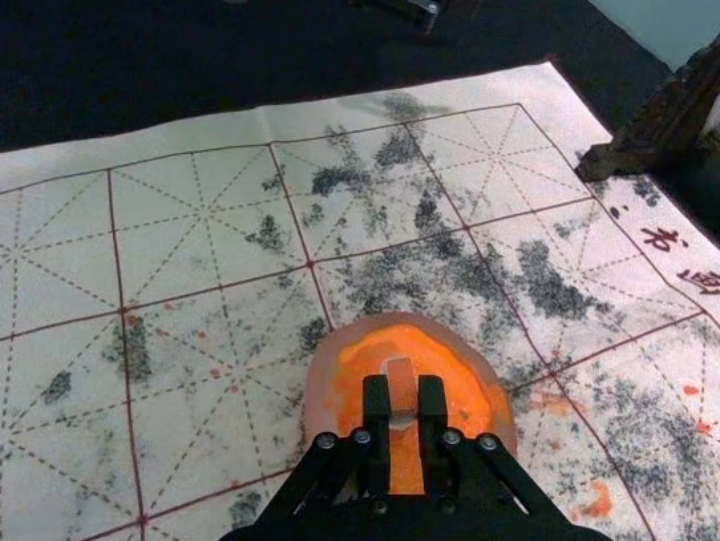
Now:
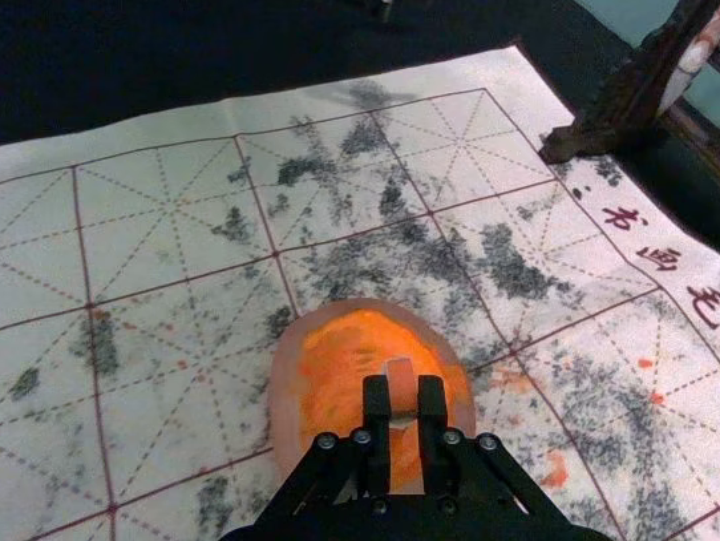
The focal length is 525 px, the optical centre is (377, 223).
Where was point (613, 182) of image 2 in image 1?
[651, 202]
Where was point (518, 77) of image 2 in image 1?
[554, 94]
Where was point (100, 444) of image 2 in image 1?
[131, 453]
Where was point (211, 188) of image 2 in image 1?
[246, 195]
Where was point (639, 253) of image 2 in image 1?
[680, 275]
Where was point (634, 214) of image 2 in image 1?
[674, 236]
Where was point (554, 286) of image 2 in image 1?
[593, 306]
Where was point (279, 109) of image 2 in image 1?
[314, 118]
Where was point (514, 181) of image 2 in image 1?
[551, 198]
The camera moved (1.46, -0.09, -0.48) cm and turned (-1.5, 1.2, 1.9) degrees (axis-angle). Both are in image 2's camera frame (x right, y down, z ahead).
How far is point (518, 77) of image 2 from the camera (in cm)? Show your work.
Match in image 1: (554, 94)
Lens distortion: small
Without the rotation = (554, 94) rotated by (1.5, -1.2, -1.9) degrees = (538, 75)
Shift in x = 538 − 518 = 20 px
Pixels from centre = 538 − 377 = 161 px
Depth = (focal length × move right − pixels from centre × move ahead) ÷ shift = (525 × 1.46 − 161 × (-0.48)) ÷ 20 = (766.5 − (-77.28)) ÷ 20 = 843.78 ÷ 20 = 42.2 cm
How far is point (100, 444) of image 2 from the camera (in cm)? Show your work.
Match in image 1: (131, 453)
Lens distortion: small
Without the rotation = (131, 453) rotated by (1.5, -1.2, -1.9) degrees = (128, 447)
Shift in x = 128 − 100 = 28 px
Pixels from centre = 128 − 377 = -249 px
Depth = (focal length × move right − pixels from centre × move ahead) ÷ shift = (525 × 1.46 − (-249) × (-0.48)) ÷ 28 = (766.5 − 119.52) ÷ 28 = 646.98 ÷ 28 = 23.1 cm
